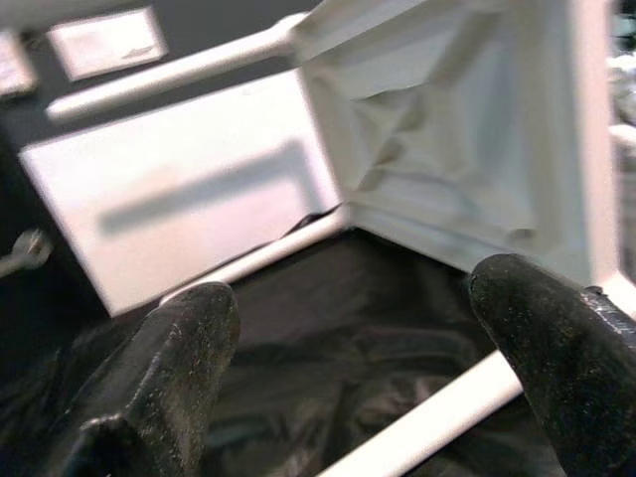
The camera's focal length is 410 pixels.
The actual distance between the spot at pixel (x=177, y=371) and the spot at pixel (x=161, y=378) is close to 0.5 cm.
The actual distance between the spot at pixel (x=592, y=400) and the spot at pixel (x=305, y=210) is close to 82.8 cm.
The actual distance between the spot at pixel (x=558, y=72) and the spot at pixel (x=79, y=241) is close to 76.7 cm.
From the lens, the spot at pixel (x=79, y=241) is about 73.0 cm away.
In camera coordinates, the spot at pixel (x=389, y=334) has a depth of 43.8 cm.
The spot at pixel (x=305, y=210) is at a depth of 88.3 cm.
